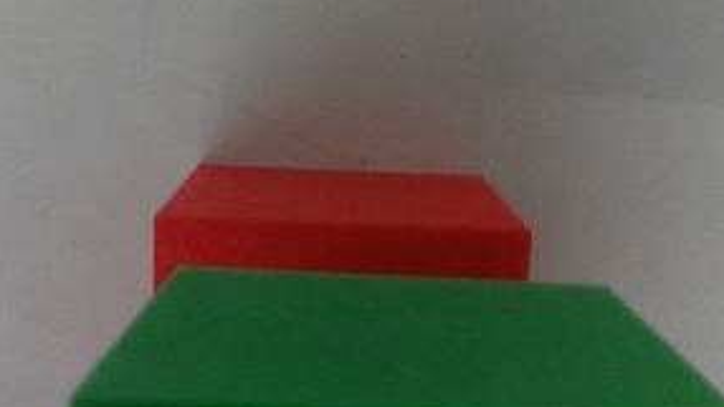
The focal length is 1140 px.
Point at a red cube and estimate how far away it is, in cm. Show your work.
Pixel: (315, 221)
Edge pixels: (154, 226), (518, 219)
Span in the image = √((518 - 154)² + (226 - 219)²) = 364 px
Actual span ≈ 5.1 cm
Distance = focal length × actual span / span in the image = 1140 × 5.1 / 364 = 16.0 cm
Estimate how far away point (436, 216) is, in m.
0.156
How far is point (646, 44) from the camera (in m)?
0.187
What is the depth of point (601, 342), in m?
0.105
